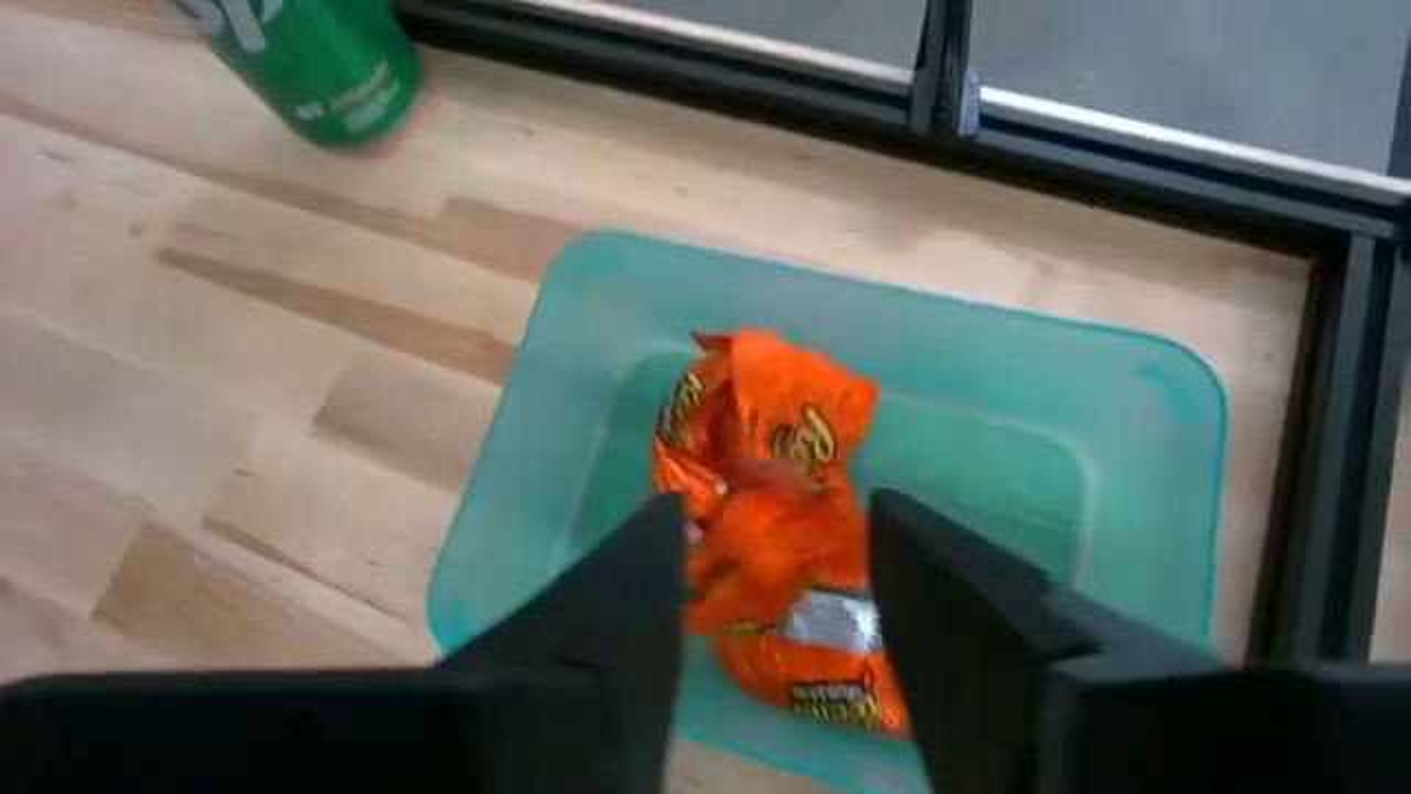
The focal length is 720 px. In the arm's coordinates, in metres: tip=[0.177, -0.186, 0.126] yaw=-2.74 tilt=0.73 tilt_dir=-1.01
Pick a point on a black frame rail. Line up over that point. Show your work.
Black frame rail: at (1330, 219)
Where the gripper would land: (810, 591)
Gap right in the image ≈ 0.182 m
Gap up in the image ≈ 0.121 m
Image right, in the arm's axes = (cos(yaw), sin(yaw)) = (cos(-2.74), sin(-2.74)) = (-0.920, -0.391)
Image up, in the arm's axes = (-sin(yaw), cos(yaw)) = (0.391, -0.920)
Move = gap right · image right + gap up · image up = 0.182 · (-0.920, -0.391) + 0.121 · (0.391, -0.920) = (-0.120, -0.182) m
Target = tip + move = (0.177, -0.186) + (-0.120, -0.182) = (0.057, -0.368) m
Length of the move = √((-0.120)² + (-0.182)²) = 0.218 m
Lined up before the move (within 0.02 m)? 0.218 ≥ 0.02, so no
